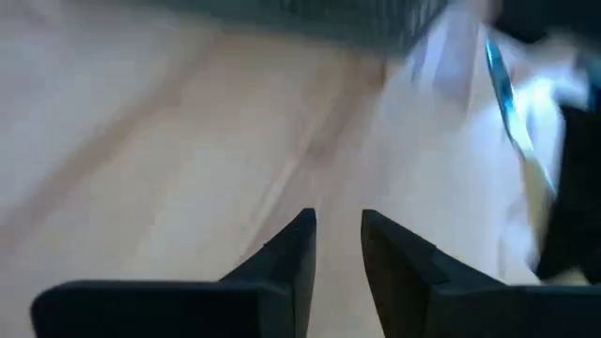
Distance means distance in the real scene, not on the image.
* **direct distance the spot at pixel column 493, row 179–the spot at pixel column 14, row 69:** 41.6 cm.
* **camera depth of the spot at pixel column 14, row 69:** 19.0 cm.
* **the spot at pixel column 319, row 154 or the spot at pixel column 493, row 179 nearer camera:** The spot at pixel column 319, row 154.
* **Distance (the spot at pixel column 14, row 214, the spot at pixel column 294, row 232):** 16.3 cm.
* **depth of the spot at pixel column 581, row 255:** 14.3 cm.
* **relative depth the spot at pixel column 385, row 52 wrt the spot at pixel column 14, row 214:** 16.5 cm.
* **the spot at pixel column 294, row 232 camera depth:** 8.3 cm.
